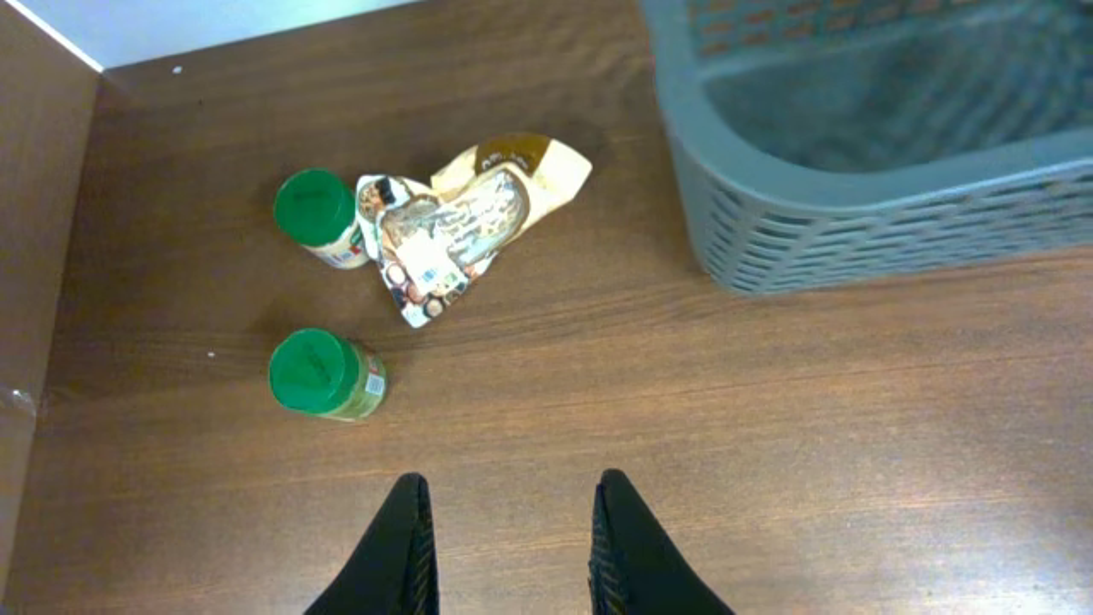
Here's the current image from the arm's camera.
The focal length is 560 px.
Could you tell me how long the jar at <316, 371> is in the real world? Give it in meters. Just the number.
0.099

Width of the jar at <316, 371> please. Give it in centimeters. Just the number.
6.4

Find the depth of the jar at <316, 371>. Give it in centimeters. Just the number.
43.4

